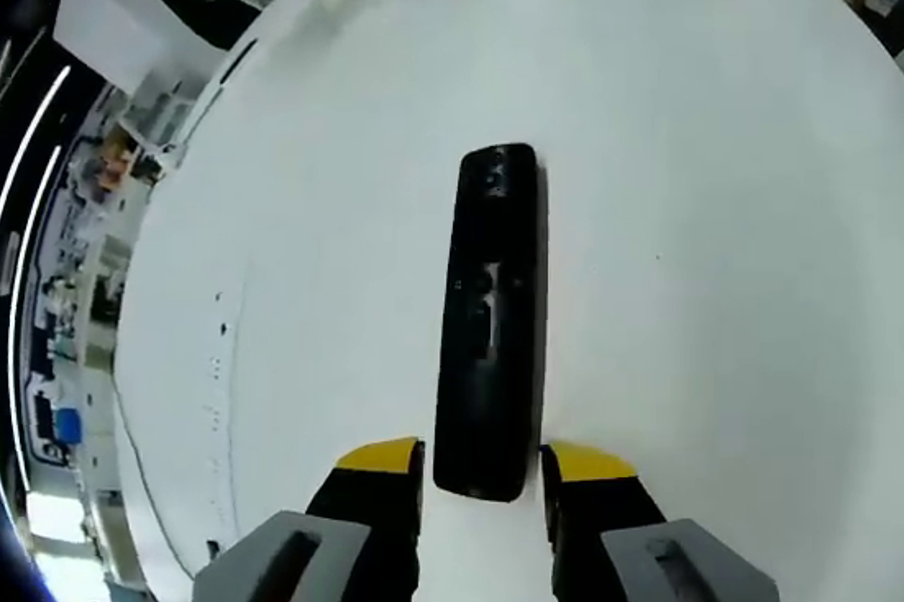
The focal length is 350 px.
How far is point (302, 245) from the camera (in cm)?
20.1
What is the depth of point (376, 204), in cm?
18.8
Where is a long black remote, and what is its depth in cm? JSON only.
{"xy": [483, 417], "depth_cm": 11.8}
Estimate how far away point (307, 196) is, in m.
0.21
